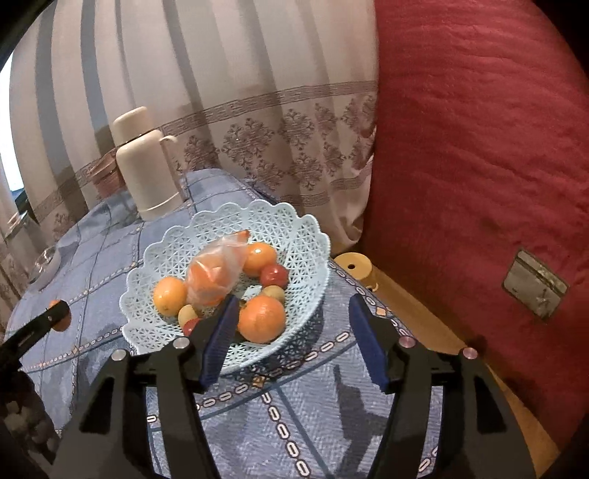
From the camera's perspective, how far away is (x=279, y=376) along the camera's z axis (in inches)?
6.14

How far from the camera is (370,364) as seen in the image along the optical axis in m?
0.078

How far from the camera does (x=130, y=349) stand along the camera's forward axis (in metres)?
0.185

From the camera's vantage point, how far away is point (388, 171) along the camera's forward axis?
909mm

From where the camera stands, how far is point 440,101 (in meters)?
0.568

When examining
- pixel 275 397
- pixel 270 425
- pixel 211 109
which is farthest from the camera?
pixel 211 109

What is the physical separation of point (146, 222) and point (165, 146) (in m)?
0.171

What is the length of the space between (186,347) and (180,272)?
21.1cm

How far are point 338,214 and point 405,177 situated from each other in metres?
0.341

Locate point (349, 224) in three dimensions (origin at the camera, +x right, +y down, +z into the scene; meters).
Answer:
(0.269, -0.075, 1.032)

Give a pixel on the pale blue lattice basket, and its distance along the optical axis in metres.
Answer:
(295, 225), 0.249 metres

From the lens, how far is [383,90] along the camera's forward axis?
30.73 inches

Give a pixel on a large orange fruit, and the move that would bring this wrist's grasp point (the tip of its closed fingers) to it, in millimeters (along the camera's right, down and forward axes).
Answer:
(262, 319), offset (-22, 21, 29)

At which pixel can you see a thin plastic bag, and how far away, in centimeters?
(215,271), 19.5 centimeters

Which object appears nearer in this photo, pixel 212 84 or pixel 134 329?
pixel 134 329

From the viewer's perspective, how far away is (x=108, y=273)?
299 millimetres

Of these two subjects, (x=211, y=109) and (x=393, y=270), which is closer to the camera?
(x=211, y=109)

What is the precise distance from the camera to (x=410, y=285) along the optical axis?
95.4 cm

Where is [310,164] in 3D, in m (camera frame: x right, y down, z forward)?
(0.066, -0.274, 0.782)

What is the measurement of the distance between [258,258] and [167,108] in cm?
60.9
